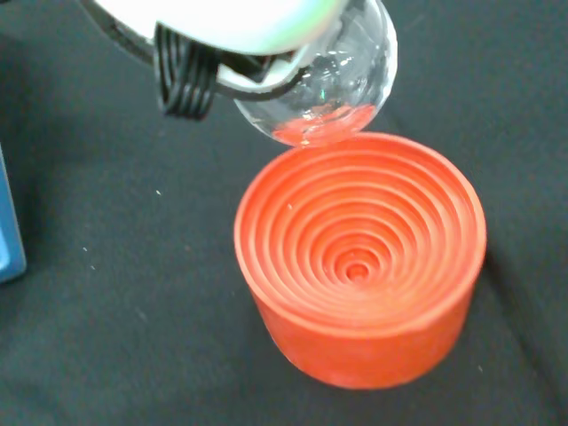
- The point at (320, 262) — depth? (Unit: cm)
- about 23 centimeters
- Depth check: which is nearer the camera, the point at (215, 366) or the point at (539, 149)?
- the point at (215, 366)
- How long would a straight line from the point at (215, 366) to the point at (320, 262) be? (Unit: cm)
- about 6 centimeters
- i need the depth for the point at (493, 151)
(Unit: cm)
- about 29 centimeters
- Is the point at (145, 323) less than 16 centimeters from the camera?
- no
